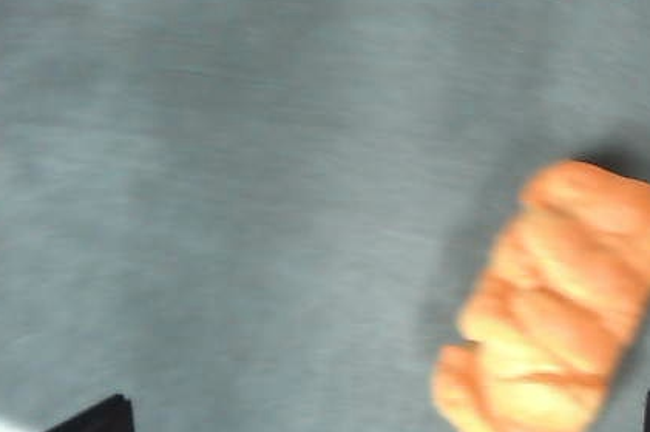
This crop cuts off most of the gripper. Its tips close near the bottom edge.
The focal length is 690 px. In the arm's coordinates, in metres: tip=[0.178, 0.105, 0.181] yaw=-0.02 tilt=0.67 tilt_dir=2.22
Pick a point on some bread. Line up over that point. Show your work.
Bread: pixel (561, 309)
Spot straight below the gripper: (546, 383)
Gap right in the picture: about 0.005 m
Gap up in the picture: about 0.024 m
Picture right, in the arm's axes = (cos(yaw), sin(yaw)) = (cos(-0.02), sin(-0.02)) = (1.000, -0.020)
Picture up, in the arm's axes = (-sin(yaw), cos(yaw)) = (0.020, 1.000)
Move = gap right * picture right + gap up * picture up = 0.005 * (1.000, -0.020) + 0.024 * (0.020, 1.000) = (0.005, 0.024) m
New position = tip + move = (0.178, 0.105) + (0.005, 0.024) = (0.183, 0.129) m
Distance to move = sqrt(0.005^2 + 0.024^2) = 0.025 m
Lined up before moving (within 0.02 m)? 0.025 >= 0.02, so no
